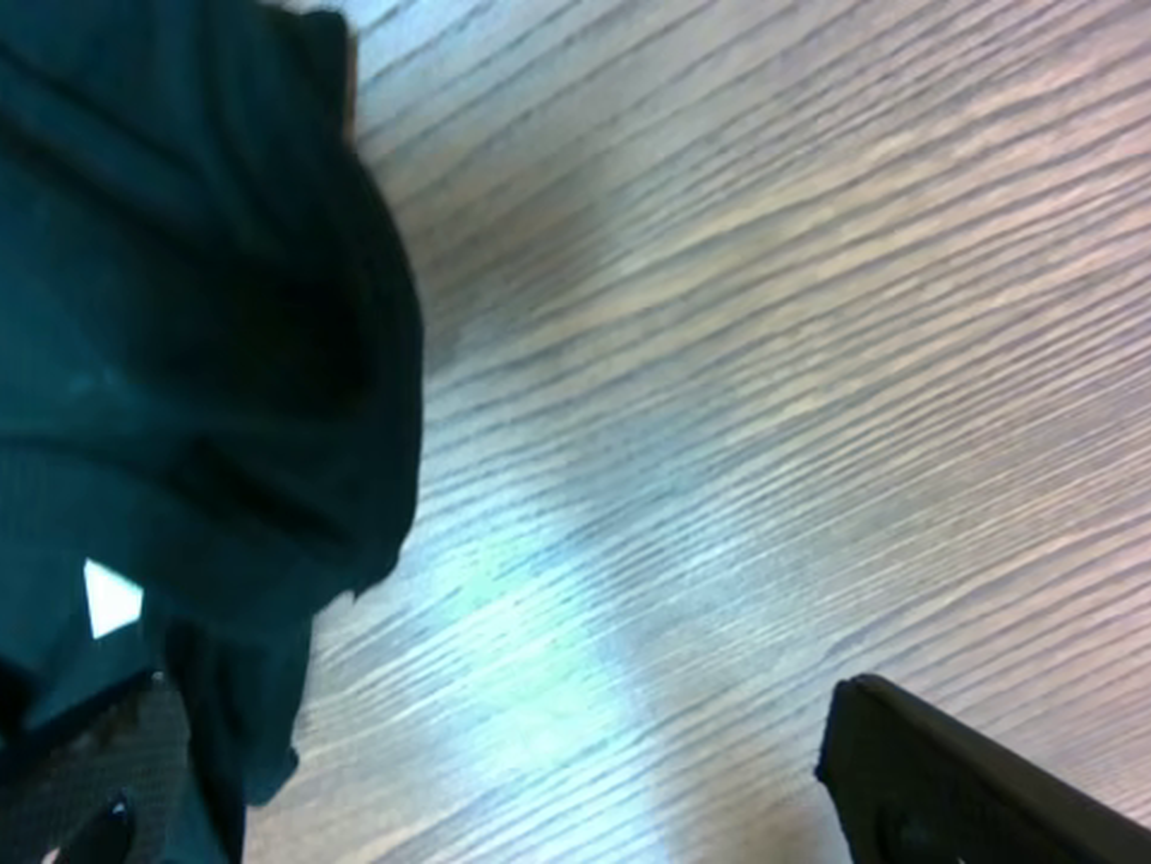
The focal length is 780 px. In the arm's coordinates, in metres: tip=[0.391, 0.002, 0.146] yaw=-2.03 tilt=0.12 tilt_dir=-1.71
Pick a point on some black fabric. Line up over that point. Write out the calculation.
Black fabric: at (82, 313)
Spot straight below the gripper: (448, 352)
Gap right in the picture ≈ -0.101 m
Gap up in the picture ≈ 0.017 m
Picture right, in the arm's axes = (cos(yaw), sin(yaw)) = (cos(-2.03), sin(-2.03)) = (-0.443, -0.896)
Picture up, in the arm's axes = (-sin(yaw), cos(yaw)) = (0.896, -0.443)
Move = gap right * picture right + gap up * picture up = -0.101 * (-0.443, -0.896) + 0.017 * (0.896, -0.443) = (0.060, 0.083) m
Target = tip + move = (0.391, 0.002) + (0.060, 0.083) = (0.451, 0.085) m
Length of the move = sqrt(0.060^2 + 0.083^2) = 0.102 m
Lined up before moving (within 0.02 m)? 0.102 >= 0.02, so no
